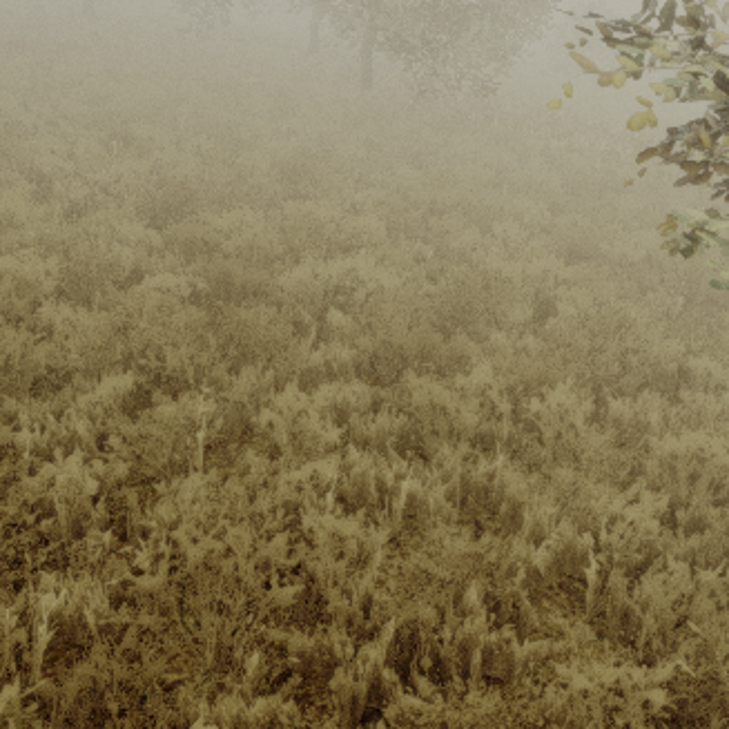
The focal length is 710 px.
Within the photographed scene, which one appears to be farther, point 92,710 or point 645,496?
point 645,496

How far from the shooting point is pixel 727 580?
3697mm

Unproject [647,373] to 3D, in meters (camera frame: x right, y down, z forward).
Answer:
(2.54, 0.08, 6.08)

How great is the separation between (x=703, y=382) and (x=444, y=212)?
15.0 feet

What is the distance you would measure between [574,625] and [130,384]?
3.36 meters

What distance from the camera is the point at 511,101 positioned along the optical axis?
1847 cm

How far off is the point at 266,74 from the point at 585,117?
352 inches

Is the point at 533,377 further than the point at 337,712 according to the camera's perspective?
Yes

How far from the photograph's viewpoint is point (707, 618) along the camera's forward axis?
3299 mm

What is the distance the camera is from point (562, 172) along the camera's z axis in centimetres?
1201

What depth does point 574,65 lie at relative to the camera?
2891 cm

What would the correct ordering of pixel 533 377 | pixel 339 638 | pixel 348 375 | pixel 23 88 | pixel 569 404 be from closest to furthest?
pixel 339 638 → pixel 569 404 → pixel 533 377 → pixel 348 375 → pixel 23 88

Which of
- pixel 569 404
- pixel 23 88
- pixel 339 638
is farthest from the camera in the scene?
pixel 23 88

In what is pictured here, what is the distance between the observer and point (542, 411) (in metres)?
4.90

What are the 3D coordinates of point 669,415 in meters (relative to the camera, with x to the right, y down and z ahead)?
(2.56, 0.42, 5.70)

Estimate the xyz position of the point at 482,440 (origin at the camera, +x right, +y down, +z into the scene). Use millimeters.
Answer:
(917, 548, 5382)

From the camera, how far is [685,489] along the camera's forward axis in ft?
15.3

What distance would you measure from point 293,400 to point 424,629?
1.75 metres

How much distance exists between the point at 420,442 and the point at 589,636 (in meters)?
1.69

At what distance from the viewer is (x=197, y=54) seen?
65.4 ft

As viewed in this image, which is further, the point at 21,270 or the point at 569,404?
the point at 21,270

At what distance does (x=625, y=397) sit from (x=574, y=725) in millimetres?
3346

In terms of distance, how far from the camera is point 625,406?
217 inches
